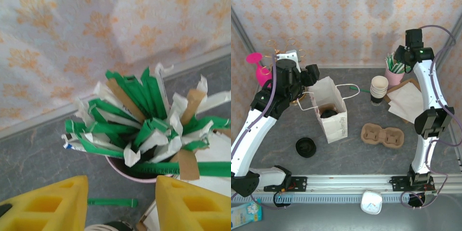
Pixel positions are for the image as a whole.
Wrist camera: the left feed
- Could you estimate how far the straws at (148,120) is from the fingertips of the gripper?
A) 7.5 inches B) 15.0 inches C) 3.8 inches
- C
